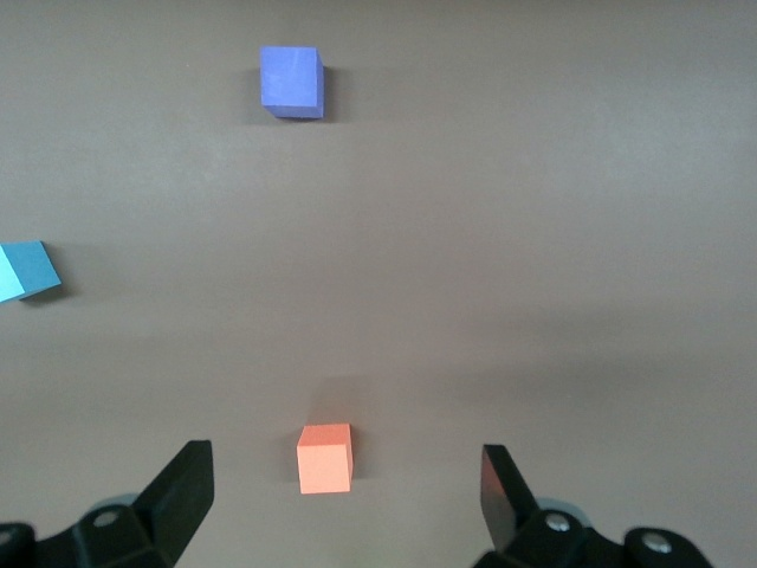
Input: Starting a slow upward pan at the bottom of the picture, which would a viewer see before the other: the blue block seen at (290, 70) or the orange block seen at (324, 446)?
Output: the orange block
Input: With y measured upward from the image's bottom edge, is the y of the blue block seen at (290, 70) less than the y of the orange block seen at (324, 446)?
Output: no
